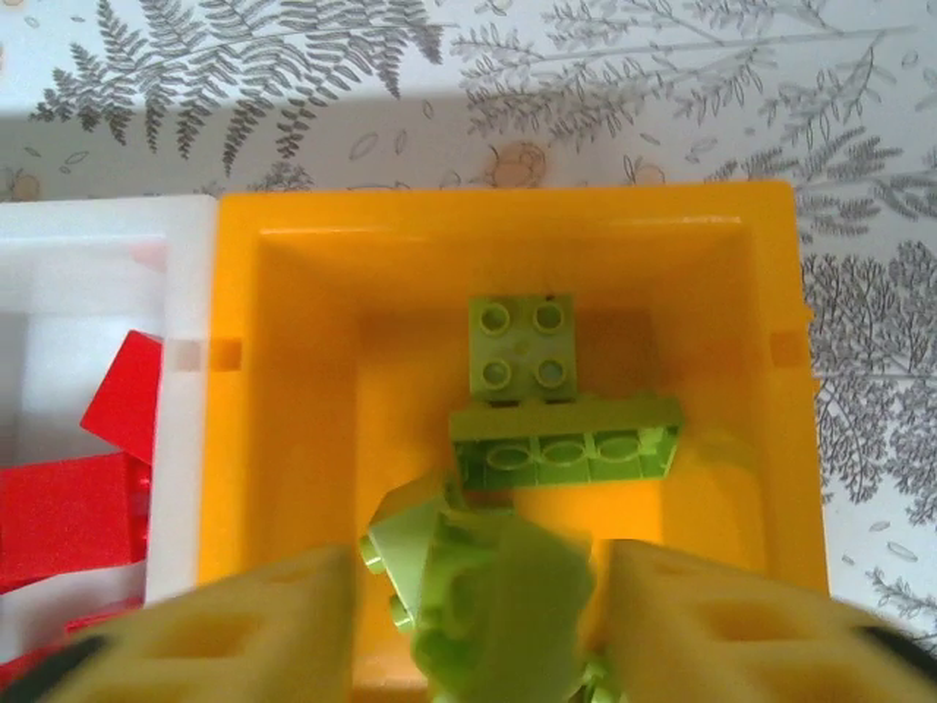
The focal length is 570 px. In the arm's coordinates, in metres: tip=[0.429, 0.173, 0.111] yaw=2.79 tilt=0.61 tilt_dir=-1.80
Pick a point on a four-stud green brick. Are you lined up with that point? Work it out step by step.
Four-stud green brick: at (523, 344)
Going straight down, the gripper lands at: (500, 509)
Offset right in the picture ≈ 0.009 m
Offset up in the picture ≈ 0.049 m
Picture right, in the arm's axes = (cos(yaw), sin(yaw)) = (cos(2.79), sin(2.79)) = (-0.939, 0.344)
Picture up, in the arm's axes = (-sin(yaw), cos(yaw)) = (-0.344, -0.939)
Move = offset right × picture right + offset up × picture up = 0.009 × (-0.939, 0.344) + 0.049 × (-0.344, -0.939) = (-0.025, -0.043) m
Target = tip + move = (0.429, 0.173) + (-0.025, -0.043) = (0.404, 0.130) m
Length of the move = √((-0.025)² + (-0.043)²) = 0.050 m
Lined up (within 0.02 m)? 0.050 ≥ 0.02, so no
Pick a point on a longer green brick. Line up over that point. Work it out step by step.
Longer green brick: at (564, 447)
Going straight down, the gripper lands at: (500, 509)
Offset right in the picture ≈ 0.019 m
Offset up in the picture ≈ 0.020 m
Picture right, in the arm's axes = (cos(yaw), sin(yaw)) = (cos(2.79), sin(2.79)) = (-0.939, 0.344)
Picture up, in the arm's axes = (-sin(yaw), cos(yaw)) = (-0.344, -0.939)
Move = offset right × picture right + offset up × picture up = 0.019 × (-0.939, 0.344) + 0.020 × (-0.344, -0.939) = (-0.025, -0.012) m
Target = tip + move = (0.429, 0.173) + (-0.025, -0.012) = (0.404, 0.161) m
Length of the move = √((-0.025)² + (-0.012)²) = 0.028 m
Already lined up (within 0.02 m)? 0.028 ≥ 0.02, so no
